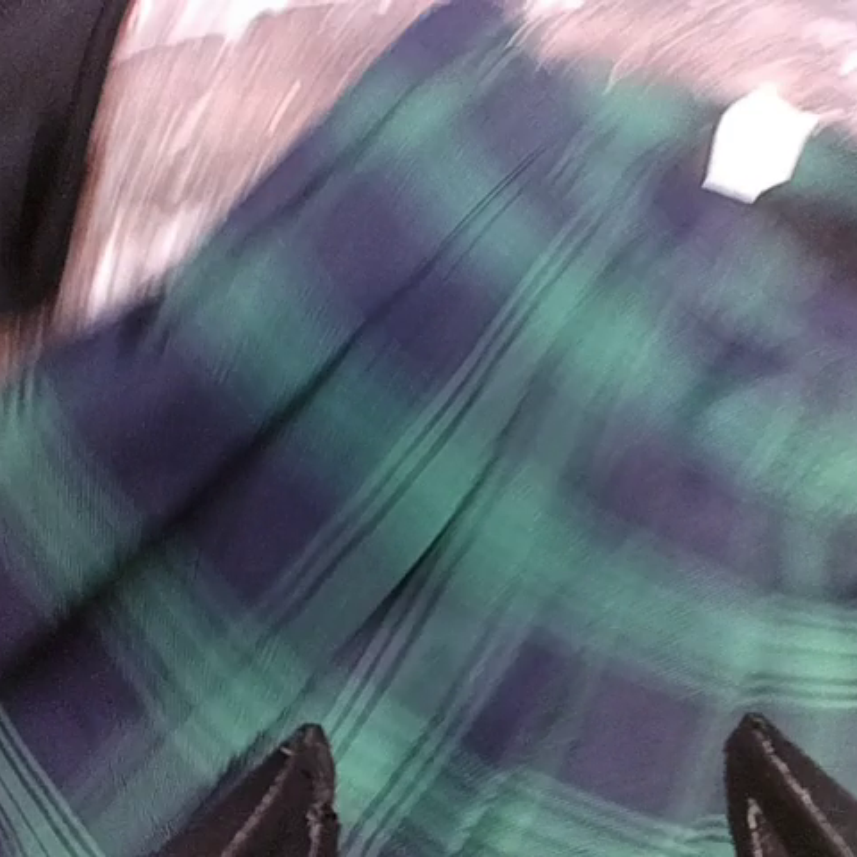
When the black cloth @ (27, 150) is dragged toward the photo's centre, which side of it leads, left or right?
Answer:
right
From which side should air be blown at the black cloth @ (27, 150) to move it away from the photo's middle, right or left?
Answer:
right
